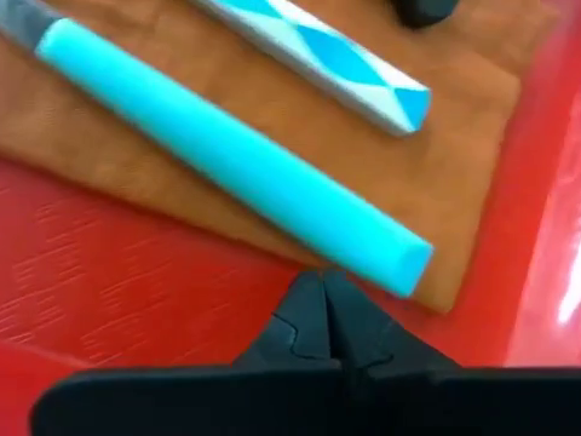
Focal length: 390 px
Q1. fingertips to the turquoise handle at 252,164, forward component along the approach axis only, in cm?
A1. 0.7

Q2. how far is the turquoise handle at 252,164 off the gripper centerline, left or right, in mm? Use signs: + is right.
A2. -20

